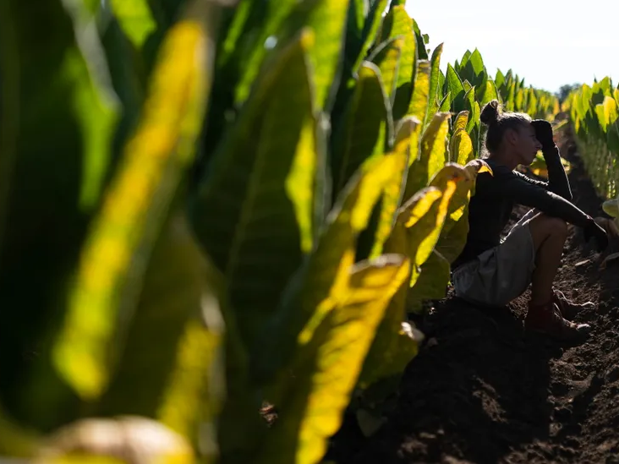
In terms of distance to the camera, between the dark long-sleeve shirt near x=512, y=194 and the point at x=187, y=296 the larger belongs to the dark long-sleeve shirt near x=512, y=194.
In terms of distance to the camera, between the point at x=233, y=378 and the point at x=503, y=261 the larger belongs to the point at x=503, y=261.
In terms of distance to the camera, between the brown boot near x=553, y=323 and the point at x=41, y=191 the larger belongs to the brown boot near x=553, y=323.
The camera is separated from the man in dark shirt near x=530, y=234 by 15 ft.
A string stretched from the man in dark shirt near x=530, y=234 to the point at x=233, y=378 would measure 8 ft.
